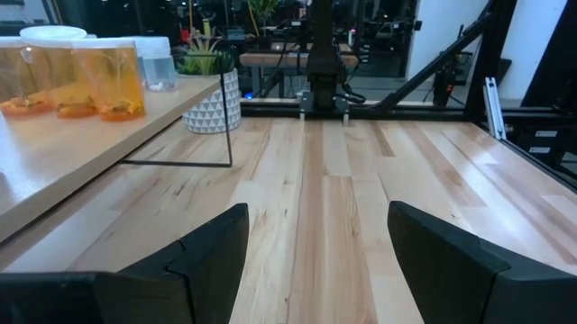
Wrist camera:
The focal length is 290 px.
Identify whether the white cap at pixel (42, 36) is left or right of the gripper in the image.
Left.
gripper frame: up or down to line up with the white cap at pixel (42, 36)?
Up.
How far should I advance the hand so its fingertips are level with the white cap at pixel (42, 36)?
164 millimetres.
